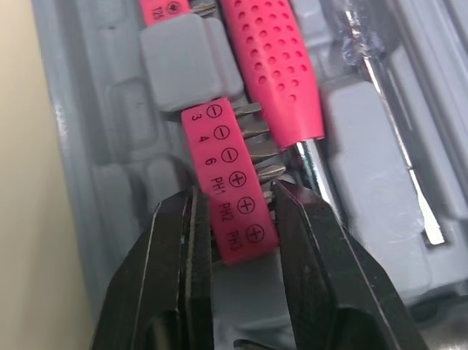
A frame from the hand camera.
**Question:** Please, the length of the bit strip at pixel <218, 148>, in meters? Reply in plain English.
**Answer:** End to end, the bit strip at pixel <218, 148> spans about 0.047 meters.

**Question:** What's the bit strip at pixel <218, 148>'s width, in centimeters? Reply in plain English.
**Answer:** To grasp the bit strip at pixel <218, 148>, the gripper must open about 1.6 centimeters.

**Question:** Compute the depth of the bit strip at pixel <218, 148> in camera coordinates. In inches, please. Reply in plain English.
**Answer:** The distance from the camera to the bit strip at pixel <218, 148> is 4.0 inches.

